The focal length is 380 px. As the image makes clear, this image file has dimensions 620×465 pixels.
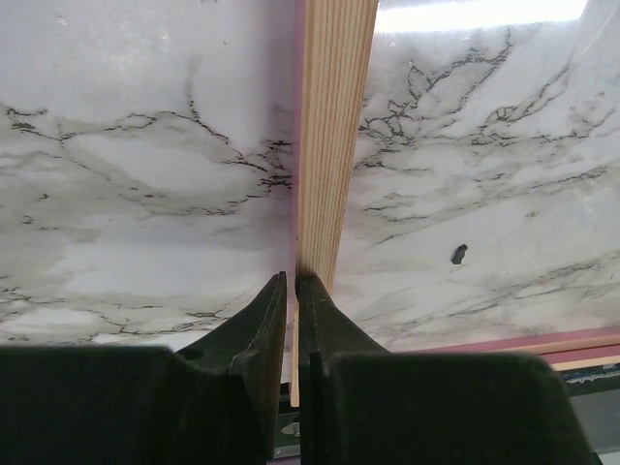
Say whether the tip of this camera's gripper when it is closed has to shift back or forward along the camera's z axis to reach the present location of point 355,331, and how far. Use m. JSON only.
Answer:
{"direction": "back", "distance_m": 0.061}

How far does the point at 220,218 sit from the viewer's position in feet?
0.475

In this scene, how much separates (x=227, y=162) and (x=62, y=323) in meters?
0.125

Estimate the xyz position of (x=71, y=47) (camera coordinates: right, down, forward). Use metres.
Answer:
(-0.061, -0.048, 0.095)

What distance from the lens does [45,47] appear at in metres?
0.094

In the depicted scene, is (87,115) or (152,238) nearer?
(87,115)

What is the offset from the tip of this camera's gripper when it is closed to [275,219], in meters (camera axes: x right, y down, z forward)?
(-0.008, -0.026, 0.000)

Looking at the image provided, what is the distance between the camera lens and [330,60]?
0.101m

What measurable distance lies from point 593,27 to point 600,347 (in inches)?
10.51

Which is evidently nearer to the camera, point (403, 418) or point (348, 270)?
point (403, 418)

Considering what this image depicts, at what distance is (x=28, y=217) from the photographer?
0.431 feet

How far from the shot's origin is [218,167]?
0.418 feet

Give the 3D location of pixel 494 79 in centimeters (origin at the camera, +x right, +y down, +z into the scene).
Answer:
(5.7, -5.0, 11.9)

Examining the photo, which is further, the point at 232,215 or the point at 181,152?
the point at 232,215

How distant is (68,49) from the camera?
9.5 cm

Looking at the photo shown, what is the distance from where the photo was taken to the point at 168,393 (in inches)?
1.34

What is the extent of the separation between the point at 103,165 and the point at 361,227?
98 mm

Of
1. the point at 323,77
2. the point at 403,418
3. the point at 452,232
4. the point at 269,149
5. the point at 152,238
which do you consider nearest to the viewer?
the point at 403,418

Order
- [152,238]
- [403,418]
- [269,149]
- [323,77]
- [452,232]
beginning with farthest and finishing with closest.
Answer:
1. [452,232]
2. [152,238]
3. [269,149]
4. [323,77]
5. [403,418]

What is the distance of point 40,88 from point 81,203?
0.137 ft

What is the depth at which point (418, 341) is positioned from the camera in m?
0.250

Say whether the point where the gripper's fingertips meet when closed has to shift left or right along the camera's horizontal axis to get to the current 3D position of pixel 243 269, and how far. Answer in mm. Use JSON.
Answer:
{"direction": "left", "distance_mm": 24}

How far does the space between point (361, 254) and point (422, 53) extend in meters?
0.089

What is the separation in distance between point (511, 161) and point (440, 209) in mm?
32

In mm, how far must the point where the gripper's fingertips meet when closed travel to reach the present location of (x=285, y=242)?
20

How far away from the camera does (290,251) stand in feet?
0.525

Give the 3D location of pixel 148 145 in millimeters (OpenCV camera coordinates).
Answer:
(-51, -29, 118)
